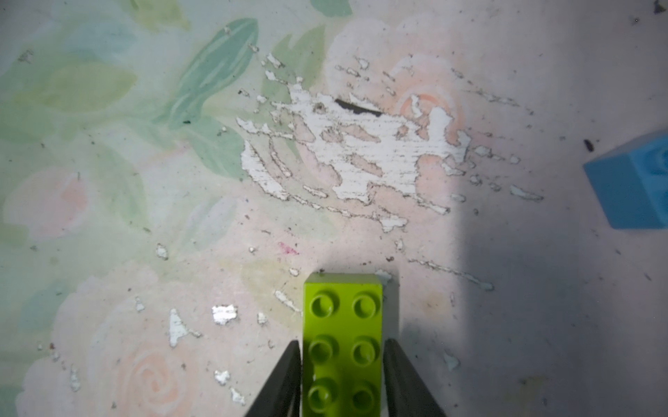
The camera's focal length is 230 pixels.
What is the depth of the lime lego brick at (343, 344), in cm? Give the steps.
Real size ≈ 2.9 cm
Endpoints: (303, 344), (381, 345)
Apparent size = √((381 - 303)² + (345 - 344)²) = 78 px
Depth = focal length · real size / apparent size = 230 · 2.9 / 78 = 8.6 cm
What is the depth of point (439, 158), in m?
0.12
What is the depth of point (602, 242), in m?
0.11
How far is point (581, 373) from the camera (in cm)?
11.0
